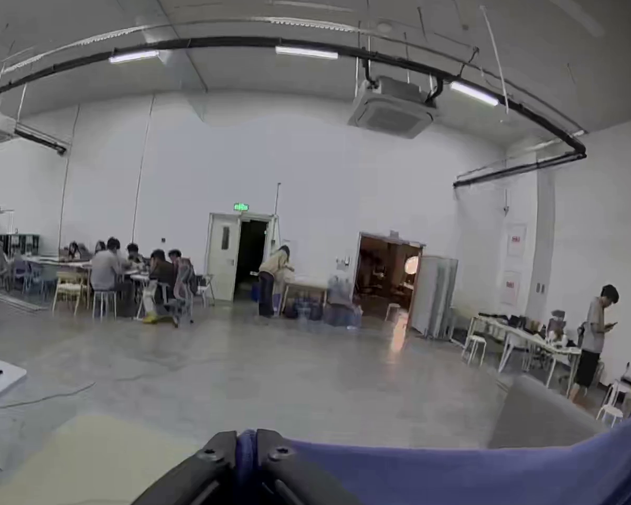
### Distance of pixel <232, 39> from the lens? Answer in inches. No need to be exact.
111 inches.

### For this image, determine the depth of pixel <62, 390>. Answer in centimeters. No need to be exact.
163 centimeters.

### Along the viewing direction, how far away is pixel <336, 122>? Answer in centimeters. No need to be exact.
712 centimeters.

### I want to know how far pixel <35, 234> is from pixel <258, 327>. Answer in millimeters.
7434 millimeters.

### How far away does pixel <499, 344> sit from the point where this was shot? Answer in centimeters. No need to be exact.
673 centimeters.

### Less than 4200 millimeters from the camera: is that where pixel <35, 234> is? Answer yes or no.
No.

